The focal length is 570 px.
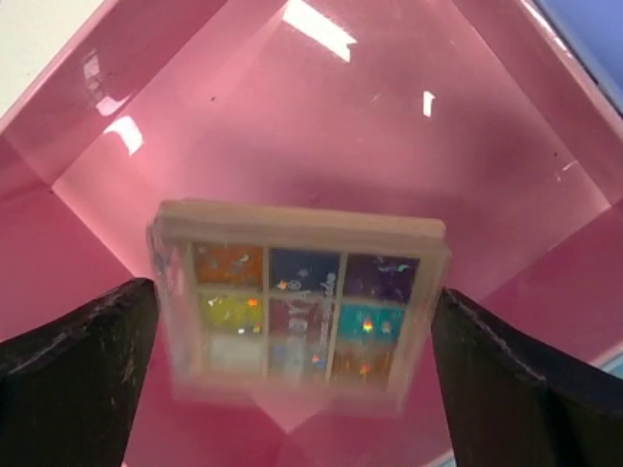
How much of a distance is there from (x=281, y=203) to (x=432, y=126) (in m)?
0.062

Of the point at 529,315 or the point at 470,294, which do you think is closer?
the point at 529,315

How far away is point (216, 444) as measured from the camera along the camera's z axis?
20.3 cm

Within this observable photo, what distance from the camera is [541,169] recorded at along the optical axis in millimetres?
198

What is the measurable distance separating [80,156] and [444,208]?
0.457ft

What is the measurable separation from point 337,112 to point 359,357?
86 millimetres

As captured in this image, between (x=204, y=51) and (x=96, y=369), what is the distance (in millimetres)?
127

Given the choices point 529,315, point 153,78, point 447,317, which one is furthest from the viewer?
point 153,78

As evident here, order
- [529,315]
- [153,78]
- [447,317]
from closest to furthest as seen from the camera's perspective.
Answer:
[447,317] < [529,315] < [153,78]

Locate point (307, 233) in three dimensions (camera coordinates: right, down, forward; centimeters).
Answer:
(-0.1, 0.0, 14.5)

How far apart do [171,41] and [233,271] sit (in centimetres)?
8.5

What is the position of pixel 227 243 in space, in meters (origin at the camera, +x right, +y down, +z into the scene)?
(-0.022, 0.003, 0.147)

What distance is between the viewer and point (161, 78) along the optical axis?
20.6cm

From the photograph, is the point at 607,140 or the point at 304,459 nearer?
the point at 607,140

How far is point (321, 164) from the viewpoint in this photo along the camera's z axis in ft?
0.680

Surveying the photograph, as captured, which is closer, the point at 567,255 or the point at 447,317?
the point at 447,317

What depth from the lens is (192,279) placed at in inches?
6.05

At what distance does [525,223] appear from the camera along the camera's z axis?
20.4 cm

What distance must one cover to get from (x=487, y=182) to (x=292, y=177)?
7.0cm

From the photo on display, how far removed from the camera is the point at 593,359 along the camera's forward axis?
147 mm

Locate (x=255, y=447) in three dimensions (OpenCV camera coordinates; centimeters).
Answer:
(-2.2, 8.2, 21.8)

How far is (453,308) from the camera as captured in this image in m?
0.128

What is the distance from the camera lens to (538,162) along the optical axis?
198mm
